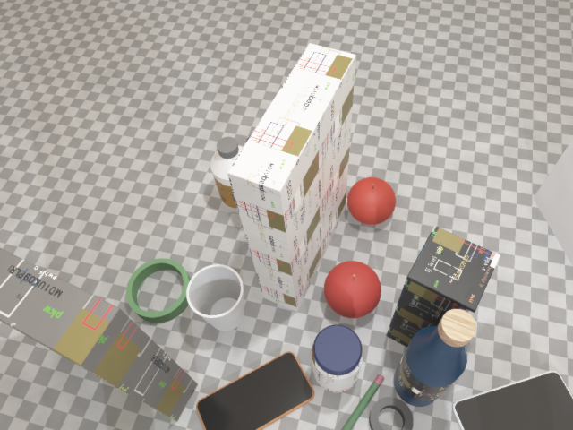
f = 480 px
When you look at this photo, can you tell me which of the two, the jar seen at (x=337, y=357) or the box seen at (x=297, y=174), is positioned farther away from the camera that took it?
The jar
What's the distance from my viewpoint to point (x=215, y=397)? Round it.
Roughly 25 inches
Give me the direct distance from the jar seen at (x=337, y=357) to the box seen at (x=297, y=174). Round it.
Roughly 9 inches
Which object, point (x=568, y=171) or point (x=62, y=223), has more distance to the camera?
Point (x=62, y=223)
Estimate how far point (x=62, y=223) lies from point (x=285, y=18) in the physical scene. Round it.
Roughly 24 inches
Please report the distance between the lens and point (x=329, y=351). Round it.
Roughly 22 inches
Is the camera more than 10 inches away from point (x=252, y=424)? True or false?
True
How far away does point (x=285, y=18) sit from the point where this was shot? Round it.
Roughly 40 inches
